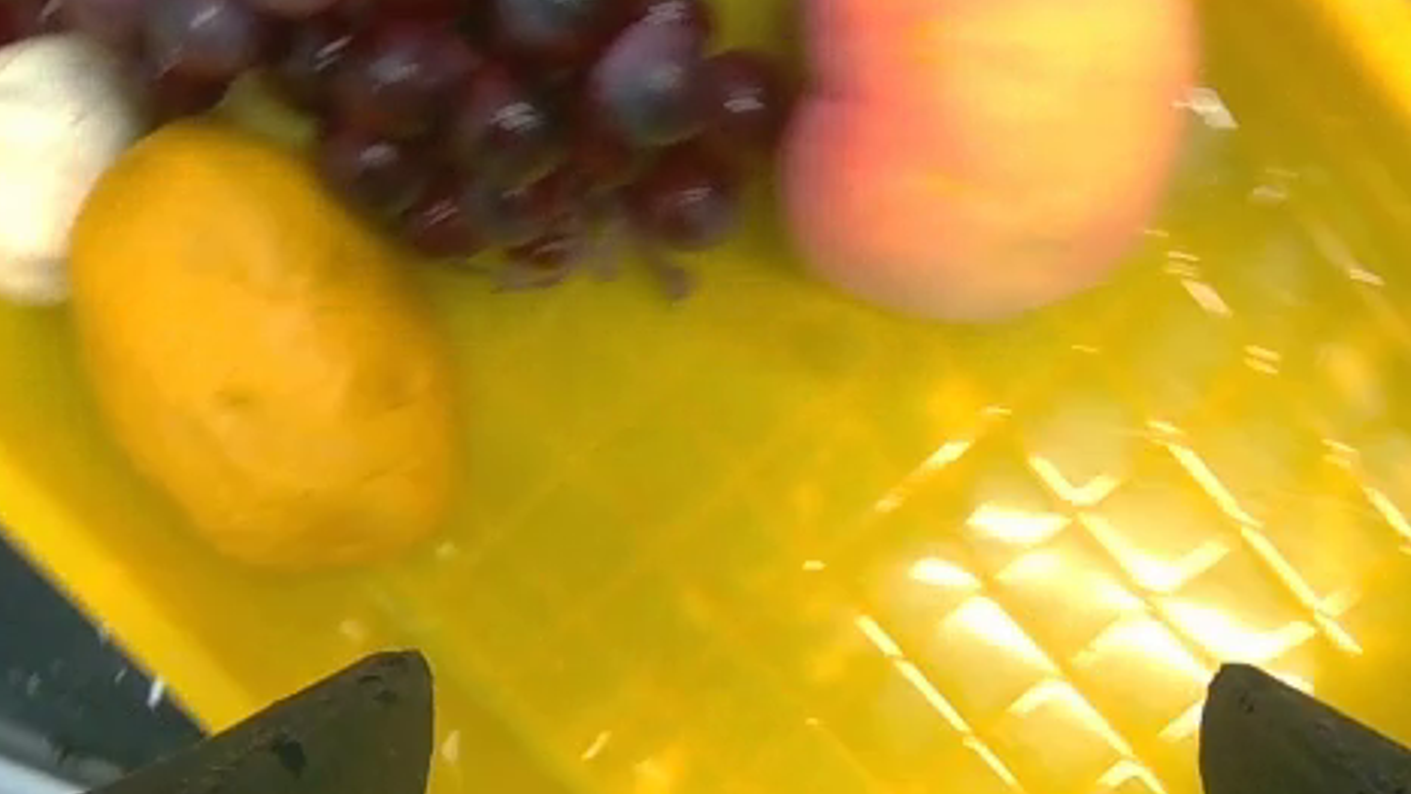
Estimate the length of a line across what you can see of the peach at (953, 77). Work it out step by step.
True size ≈ 5.9 cm
Edges: (811, 63), (1181, 101)
Size in the image = √((1181 − 811)² + (101 − 63)²) = 372 px
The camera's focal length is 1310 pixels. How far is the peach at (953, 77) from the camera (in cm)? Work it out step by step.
Depth = focal length × true size ÷ size in the image = 1310 × 5.9 ÷ 372 = 20.8 cm
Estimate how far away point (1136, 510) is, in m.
0.288
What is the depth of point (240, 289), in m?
0.233
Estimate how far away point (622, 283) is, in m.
0.282
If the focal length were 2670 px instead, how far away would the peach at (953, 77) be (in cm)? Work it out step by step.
Depth = focal length × true size ÷ size in the image = 2670 × 5.9 ÷ 372 = 42.3 cm
